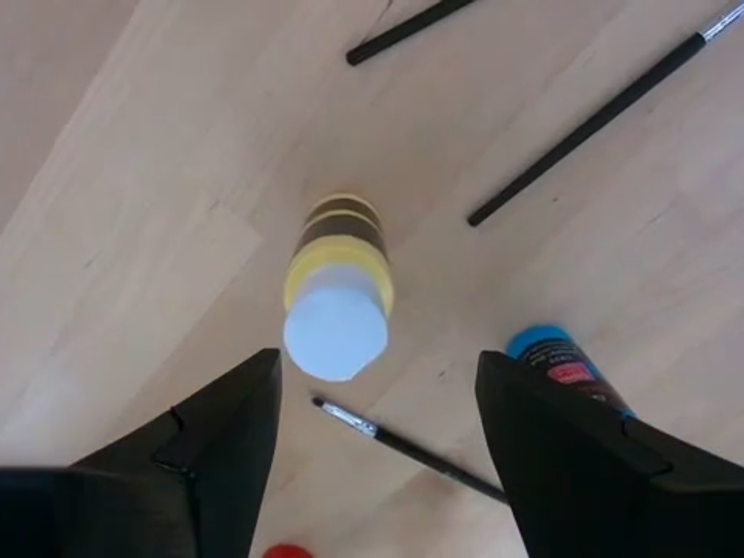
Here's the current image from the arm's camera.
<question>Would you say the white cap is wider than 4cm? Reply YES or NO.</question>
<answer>NO.</answer>
